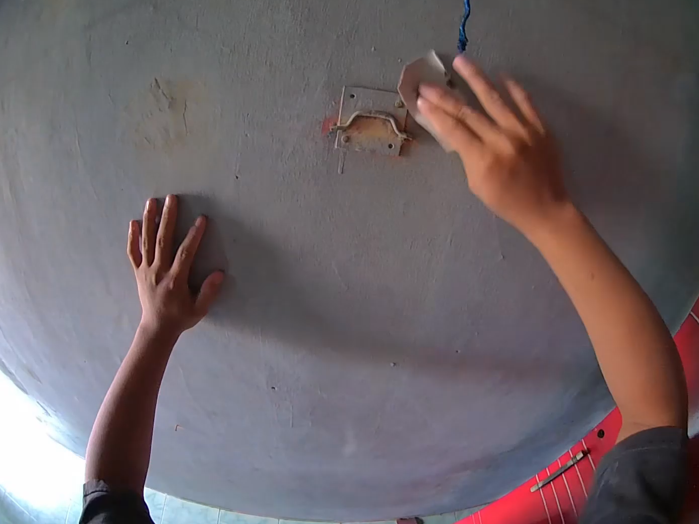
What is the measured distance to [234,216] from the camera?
31.4 cm

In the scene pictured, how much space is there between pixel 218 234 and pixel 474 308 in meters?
0.338

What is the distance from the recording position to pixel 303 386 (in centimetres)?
47.3

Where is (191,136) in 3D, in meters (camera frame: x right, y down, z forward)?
(-0.160, -0.125, 0.264)

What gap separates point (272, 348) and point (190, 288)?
0.148 meters

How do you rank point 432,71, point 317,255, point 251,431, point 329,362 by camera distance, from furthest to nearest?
1. point 251,431
2. point 329,362
3. point 317,255
4. point 432,71

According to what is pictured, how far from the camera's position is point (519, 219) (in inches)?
9.45

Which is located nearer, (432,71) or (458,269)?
(432,71)

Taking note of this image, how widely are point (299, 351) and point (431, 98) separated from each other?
36.0 centimetres

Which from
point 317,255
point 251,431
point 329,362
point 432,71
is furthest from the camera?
point 251,431

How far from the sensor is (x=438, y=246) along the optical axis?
343 mm

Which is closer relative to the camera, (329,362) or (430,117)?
(430,117)

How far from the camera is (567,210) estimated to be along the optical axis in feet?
0.711

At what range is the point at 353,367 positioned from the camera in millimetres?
452

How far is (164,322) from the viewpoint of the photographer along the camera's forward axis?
32.7 cm

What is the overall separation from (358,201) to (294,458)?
2.139ft

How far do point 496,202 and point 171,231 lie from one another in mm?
331

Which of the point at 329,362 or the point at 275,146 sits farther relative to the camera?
the point at 329,362

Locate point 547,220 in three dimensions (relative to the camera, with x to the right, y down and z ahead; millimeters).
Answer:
(169, -36, 226)

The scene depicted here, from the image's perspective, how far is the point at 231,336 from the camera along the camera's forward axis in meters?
0.408

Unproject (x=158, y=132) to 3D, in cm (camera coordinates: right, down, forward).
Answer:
(-20.1, -13.3, 25.8)

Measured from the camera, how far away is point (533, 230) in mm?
238

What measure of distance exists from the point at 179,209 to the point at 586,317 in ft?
1.387
